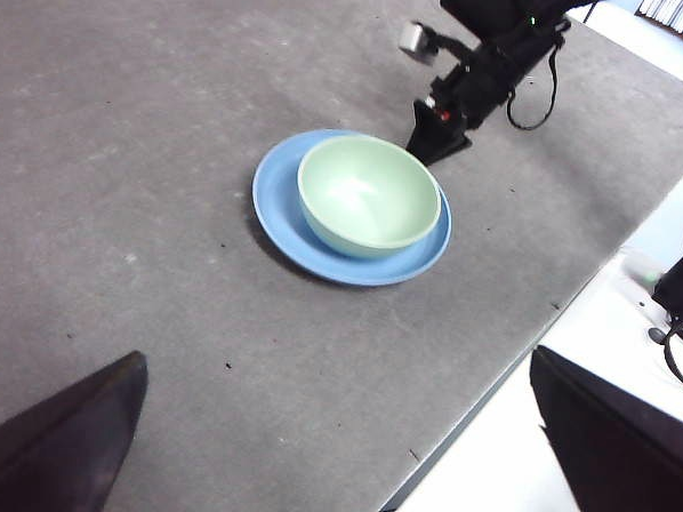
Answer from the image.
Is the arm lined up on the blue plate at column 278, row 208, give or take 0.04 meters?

No.

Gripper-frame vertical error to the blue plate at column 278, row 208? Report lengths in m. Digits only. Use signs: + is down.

0.082

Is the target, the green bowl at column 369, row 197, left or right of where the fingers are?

right

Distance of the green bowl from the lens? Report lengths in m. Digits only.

0.535

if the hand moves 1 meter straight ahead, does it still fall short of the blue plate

No.

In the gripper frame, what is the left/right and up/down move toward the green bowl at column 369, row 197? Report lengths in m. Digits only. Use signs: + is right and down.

0.028, 0.076

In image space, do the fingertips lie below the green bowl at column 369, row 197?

Yes.

